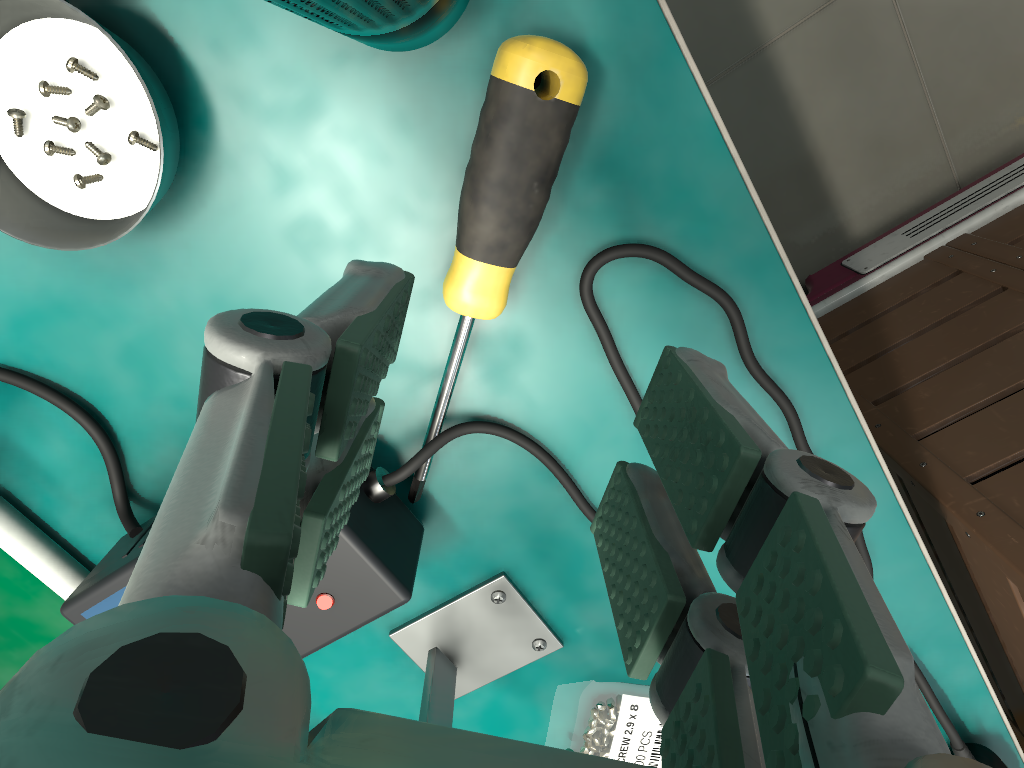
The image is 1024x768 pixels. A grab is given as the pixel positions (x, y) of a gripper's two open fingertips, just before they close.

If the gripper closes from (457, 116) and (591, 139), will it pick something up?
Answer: No

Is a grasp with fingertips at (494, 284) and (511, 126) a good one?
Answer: No

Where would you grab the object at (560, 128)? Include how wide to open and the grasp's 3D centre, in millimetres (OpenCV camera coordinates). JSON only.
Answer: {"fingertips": [[405, 191], [623, 150]], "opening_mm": 85, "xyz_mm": [0, -81, 240]}

